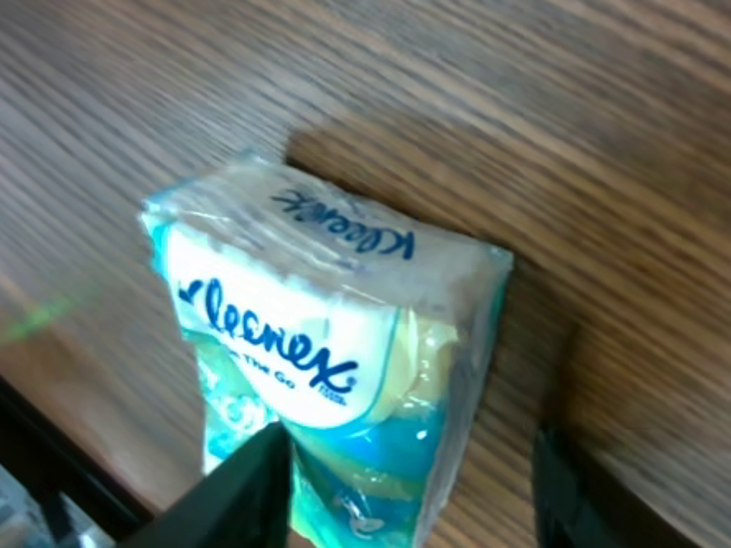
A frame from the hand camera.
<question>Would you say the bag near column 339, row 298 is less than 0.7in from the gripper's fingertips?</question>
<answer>No</answer>
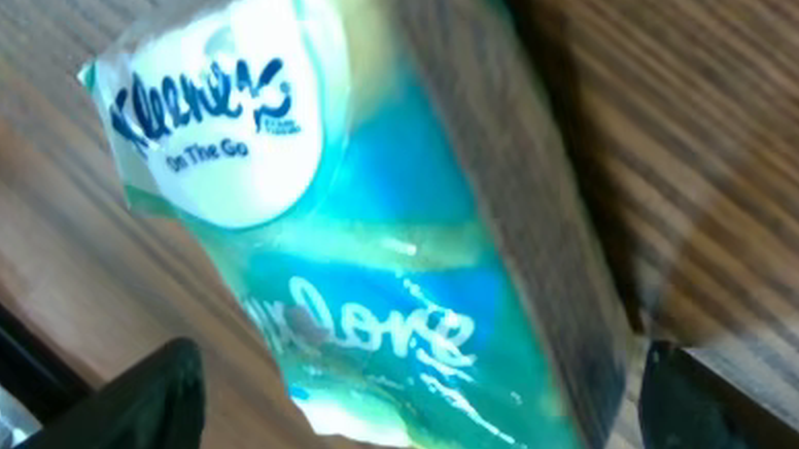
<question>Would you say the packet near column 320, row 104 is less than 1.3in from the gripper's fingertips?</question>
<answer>No</answer>
